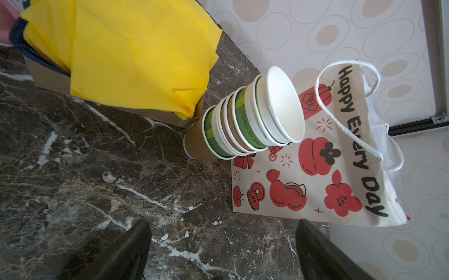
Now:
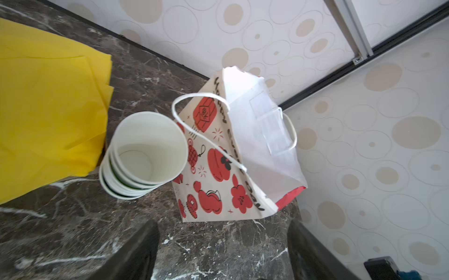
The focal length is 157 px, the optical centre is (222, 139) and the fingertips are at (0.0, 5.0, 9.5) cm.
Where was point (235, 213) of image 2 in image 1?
[326, 214]
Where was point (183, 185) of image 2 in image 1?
[250, 172]
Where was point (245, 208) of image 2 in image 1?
[347, 211]
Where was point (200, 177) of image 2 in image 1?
[280, 166]
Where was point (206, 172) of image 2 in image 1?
[292, 162]
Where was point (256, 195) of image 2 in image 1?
[385, 195]
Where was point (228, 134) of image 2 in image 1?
[346, 124]
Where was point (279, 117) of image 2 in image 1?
[384, 134]
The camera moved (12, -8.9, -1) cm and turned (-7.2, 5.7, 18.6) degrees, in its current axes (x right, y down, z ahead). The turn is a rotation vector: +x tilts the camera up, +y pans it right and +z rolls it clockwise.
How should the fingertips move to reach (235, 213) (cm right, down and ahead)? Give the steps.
In image 1: (326, 214)
Lens distortion: small
With the camera's turn undone = (326, 214) rotated by (7.2, -5.7, -18.6) degrees = (315, 157)
Shift in x = 315 - 235 = 80 px
Pixels from centre = 315 - 222 = 93 px
Depth = (focal length * move right - pixels from centre * move ahead) / shift = (157 * 12 - 93 * (-1)) / 80 = (1884 - (-93)) / 80 = 1977 / 80 = 24.7 cm
Right of the camera ≈ 2.0 cm
Down from the camera ≈ 10.8 cm
Offset = (right, down, depth) - fingertips = (2.0, 10.8, 24.7) - (0.0, 5.0, 9.5) = (2.0, 5.8, 15.2) cm
Would closing now pinch that exact spot? no
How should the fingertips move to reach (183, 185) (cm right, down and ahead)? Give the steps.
In image 1: (250, 172)
Lens distortion: small
With the camera's turn undone = (250, 172) rotated by (7.2, -5.7, -18.6) degrees = (240, 144)
Shift in x = 240 - 183 = 57 px
Pixels from centre = 240 - 222 = 18 px
Depth = (focal length * move right - pixels from centre * move ahead) / shift = (157 * 12 - 18 * (-1)) / 57 = (1884 - (-18)) / 57 = 1902 / 57 = 33.4 cm
Right of the camera ≈ -8.2 cm
Down from the camera ≈ 9.1 cm
Offset = (right, down, depth) - fingertips = (-8.2, 9.1, 33.4) - (0.0, 5.0, 9.5) = (-8.2, 4.1, 23.9) cm
Would closing now pinch that exact spot? no
